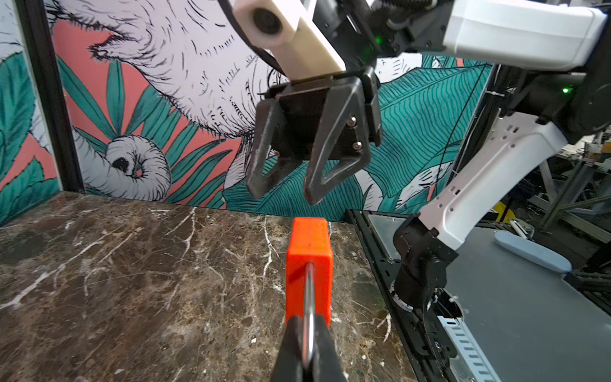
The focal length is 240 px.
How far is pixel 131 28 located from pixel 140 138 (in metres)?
0.221

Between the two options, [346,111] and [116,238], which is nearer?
[346,111]

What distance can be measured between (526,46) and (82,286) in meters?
0.649

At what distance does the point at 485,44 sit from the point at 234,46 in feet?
1.533

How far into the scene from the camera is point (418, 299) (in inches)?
16.11

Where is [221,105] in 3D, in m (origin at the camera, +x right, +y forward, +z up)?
(-0.201, 0.576, 0.191)

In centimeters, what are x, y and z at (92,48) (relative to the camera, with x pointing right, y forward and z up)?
(-45.5, 51.4, 28.4)

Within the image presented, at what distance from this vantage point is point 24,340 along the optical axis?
0.296 m

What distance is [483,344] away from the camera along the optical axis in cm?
39.9

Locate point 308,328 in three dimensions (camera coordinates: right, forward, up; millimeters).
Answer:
(1, 78, -41)

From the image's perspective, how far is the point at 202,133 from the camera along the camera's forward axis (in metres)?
0.601

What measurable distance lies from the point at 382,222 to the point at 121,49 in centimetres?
73.2

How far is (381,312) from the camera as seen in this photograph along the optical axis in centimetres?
42.2

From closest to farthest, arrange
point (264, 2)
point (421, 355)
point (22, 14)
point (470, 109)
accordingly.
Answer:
point (264, 2) → point (421, 355) → point (22, 14) → point (470, 109)

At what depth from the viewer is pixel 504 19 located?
0.792 feet

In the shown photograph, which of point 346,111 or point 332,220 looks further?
point 332,220

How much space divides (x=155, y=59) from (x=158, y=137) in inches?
6.51

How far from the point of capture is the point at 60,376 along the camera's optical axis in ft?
0.892

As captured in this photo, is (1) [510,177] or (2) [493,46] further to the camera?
(1) [510,177]

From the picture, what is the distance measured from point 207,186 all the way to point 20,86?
1.306ft

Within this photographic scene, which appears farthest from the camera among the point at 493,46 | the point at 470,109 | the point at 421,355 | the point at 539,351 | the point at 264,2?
the point at 470,109

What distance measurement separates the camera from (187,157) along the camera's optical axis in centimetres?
62.3

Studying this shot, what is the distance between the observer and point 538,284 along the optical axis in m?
0.561
